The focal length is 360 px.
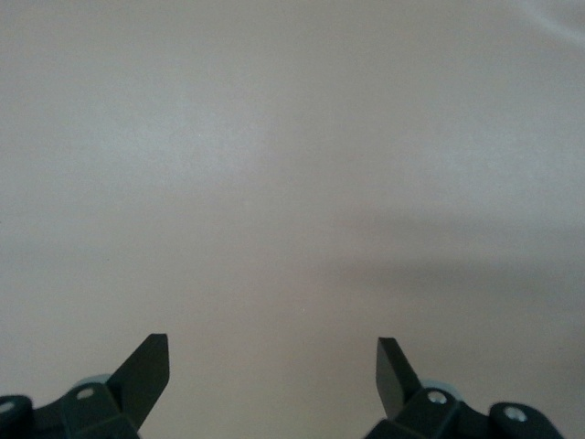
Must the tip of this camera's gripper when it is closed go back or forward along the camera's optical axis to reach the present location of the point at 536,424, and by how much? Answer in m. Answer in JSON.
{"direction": "back", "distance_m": 0.071}

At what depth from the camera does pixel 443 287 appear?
61.7cm

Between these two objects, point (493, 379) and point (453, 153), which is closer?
point (453, 153)

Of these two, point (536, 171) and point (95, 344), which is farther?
point (95, 344)

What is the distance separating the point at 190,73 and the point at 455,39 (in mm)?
437

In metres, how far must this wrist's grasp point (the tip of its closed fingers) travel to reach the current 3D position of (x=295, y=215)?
0.45

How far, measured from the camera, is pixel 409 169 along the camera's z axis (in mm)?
596

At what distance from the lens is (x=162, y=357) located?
0.14 metres

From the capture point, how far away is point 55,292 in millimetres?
624

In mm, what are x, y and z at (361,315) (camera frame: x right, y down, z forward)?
(117, 163, 624)

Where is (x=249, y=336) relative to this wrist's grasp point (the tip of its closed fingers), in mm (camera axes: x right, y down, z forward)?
(-72, 138, 466)

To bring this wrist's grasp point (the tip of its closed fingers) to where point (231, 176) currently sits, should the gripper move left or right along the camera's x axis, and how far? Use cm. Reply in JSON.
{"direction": "left", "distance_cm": 9.7}

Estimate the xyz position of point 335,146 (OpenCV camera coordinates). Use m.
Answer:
(0.068, -0.128, 0.593)

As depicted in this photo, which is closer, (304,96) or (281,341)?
(304,96)

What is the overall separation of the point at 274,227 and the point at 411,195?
0.785 feet

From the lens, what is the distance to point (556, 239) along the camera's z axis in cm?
60.6

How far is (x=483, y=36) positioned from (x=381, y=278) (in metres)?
0.43

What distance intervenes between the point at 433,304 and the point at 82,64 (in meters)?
0.72

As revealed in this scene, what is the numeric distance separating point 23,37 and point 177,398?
66.9 cm

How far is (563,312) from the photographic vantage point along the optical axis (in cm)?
61.9

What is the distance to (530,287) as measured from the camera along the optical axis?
615mm

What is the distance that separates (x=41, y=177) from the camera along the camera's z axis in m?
0.60

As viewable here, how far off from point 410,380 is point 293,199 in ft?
1.63

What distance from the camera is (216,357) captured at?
0.64m

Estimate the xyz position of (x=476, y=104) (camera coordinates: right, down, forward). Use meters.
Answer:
(0.301, -0.197, 0.583)
